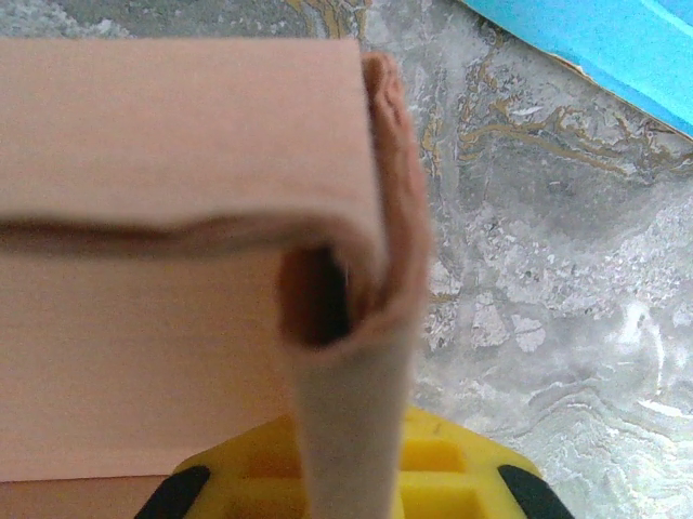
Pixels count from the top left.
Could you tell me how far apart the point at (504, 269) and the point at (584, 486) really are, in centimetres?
10.2 cm.

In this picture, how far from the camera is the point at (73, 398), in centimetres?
10.8 cm.

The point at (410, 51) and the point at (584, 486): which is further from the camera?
The point at (584, 486).

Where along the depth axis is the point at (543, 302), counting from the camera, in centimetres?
15.0 cm.

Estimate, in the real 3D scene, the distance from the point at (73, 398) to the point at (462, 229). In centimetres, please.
12.1 cm.

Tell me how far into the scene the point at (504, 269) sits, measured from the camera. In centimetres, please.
14.4 cm.

